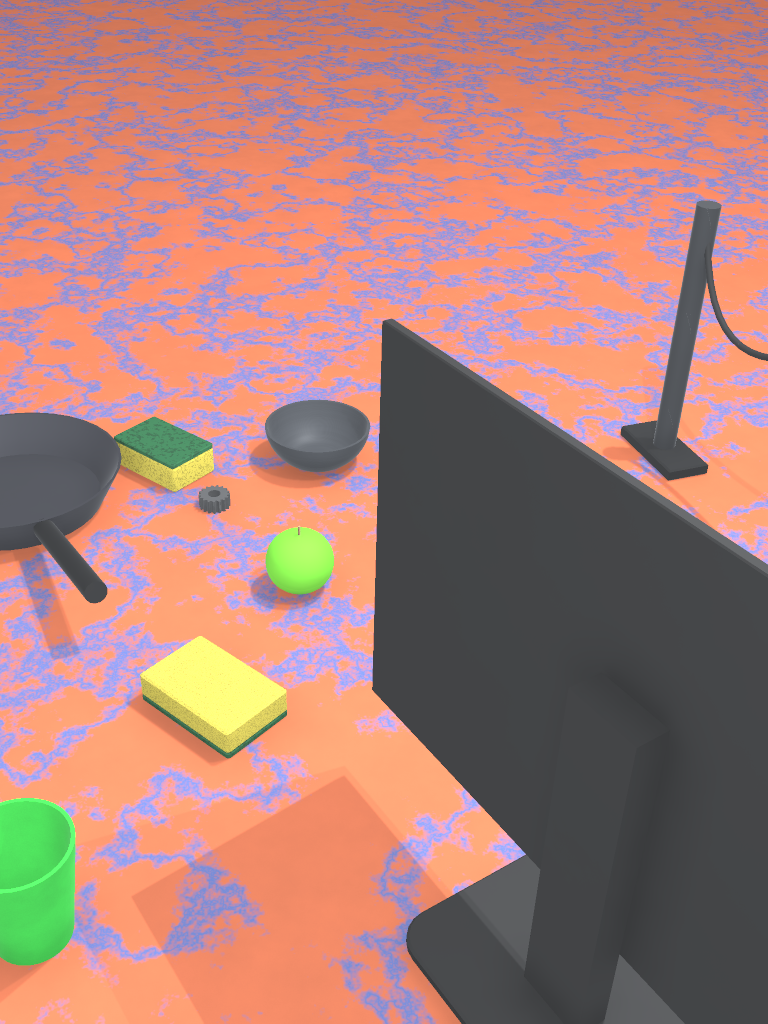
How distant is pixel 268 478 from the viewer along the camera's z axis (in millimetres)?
1351

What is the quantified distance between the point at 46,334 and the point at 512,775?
111.2 cm

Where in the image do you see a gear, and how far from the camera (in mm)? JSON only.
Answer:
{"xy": [214, 499], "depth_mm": 1284}

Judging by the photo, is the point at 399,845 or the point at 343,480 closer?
the point at 399,845

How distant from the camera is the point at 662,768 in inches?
25.63

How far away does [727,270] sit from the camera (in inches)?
75.29

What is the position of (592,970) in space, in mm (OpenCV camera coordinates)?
(131, 288, 732)

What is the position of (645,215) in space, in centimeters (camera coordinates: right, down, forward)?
(47.6, -54.0, 212.0)

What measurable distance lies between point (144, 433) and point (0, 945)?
67.6 centimetres

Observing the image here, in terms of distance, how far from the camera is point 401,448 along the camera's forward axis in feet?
2.59

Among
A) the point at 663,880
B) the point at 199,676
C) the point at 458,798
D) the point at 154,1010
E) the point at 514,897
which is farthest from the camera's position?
the point at 199,676

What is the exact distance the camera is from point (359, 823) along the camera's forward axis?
93.1cm

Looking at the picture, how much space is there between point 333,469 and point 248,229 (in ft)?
2.66

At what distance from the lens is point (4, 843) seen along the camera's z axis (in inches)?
32.62

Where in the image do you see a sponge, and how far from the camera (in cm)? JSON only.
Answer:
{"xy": [214, 696], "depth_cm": 100.3}

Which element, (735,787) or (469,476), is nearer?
(735,787)

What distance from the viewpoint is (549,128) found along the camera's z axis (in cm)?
256.5

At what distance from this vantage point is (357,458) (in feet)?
4.57

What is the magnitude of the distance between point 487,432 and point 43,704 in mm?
541
